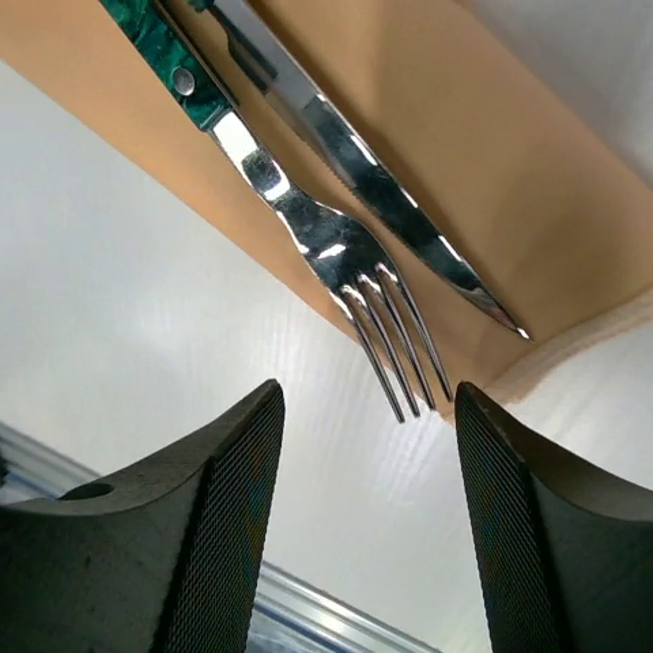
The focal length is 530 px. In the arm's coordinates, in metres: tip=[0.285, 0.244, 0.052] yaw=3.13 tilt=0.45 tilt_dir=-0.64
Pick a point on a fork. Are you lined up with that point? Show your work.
Fork: pixel (351, 264)
Where the gripper would land: (392, 346)
Error right in the picture ≈ -0.014 m
Error up in the picture ≈ 0.025 m
Picture right, in the arm's axes = (cos(yaw), sin(yaw)) = (cos(3.13), sin(3.13)) = (-1.000, 0.012)
Picture up, in the arm's axes = (-sin(yaw), cos(yaw)) = (-0.012, -1.000)
Move = error right · picture right + error up · picture up = -0.014 · (-1.000, 0.012) + 0.025 · (-0.012, -1.000) = (0.014, -0.025) m
New position = tip + move = (0.285, 0.244) + (0.014, -0.025) = (0.299, 0.219) m
Length of the move = √(0.014² + (-0.025)²) = 0.029 m
Lined up (within 0.02 m)? 0.029 ≥ 0.02, so no
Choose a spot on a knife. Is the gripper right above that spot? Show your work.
Knife: pixel (260, 55)
Where the gripper would land: (392, 346)
Error right in the picture ≈ -0.037 m
Error up in the picture ≈ 0.080 m
Picture right, in the arm's axes = (cos(yaw), sin(yaw)) = (cos(3.13), sin(3.13)) = (-1.000, 0.012)
Picture up, in the arm's axes = (-sin(yaw), cos(yaw)) = (-0.012, -1.000)
Move = error right · picture right + error up · picture up = -0.037 · (-1.000, 0.012) + 0.080 · (-0.012, -1.000) = (0.036, -0.080) m
New position = tip + move = (0.285, 0.244) + (0.036, -0.080) = (0.321, 0.164) m
Length of the move = √(0.036² + (-0.080)²) = 0.088 m
Lined up (within 0.02 m)? 0.088 ≥ 0.02, so no
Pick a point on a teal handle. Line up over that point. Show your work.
Teal handle: pixel (151, 48)
Where the gripper would land: (392, 346)
Error right in the picture ≈ -0.067 m
Error up in the picture ≈ 0.080 m
Picture right, in the arm's axes = (cos(yaw), sin(yaw)) = (cos(3.13), sin(3.13)) = (-1.000, 0.012)
Picture up, in the arm's axes = (-sin(yaw), cos(yaw)) = (-0.012, -1.000)
Move = error right · picture right + error up · picture up = -0.067 · (-1.000, 0.012) + 0.080 · (-0.012, -1.000) = (0.066, -0.081) m
New position = tip + move = (0.285, 0.244) + (0.066, -0.081) = (0.351, 0.163) m
Length of the move = √(0.066² + (-0.081)²) = 0.104 m
Lined up before the move (within 0.02 m)? 0.104 ≥ 0.02, so no
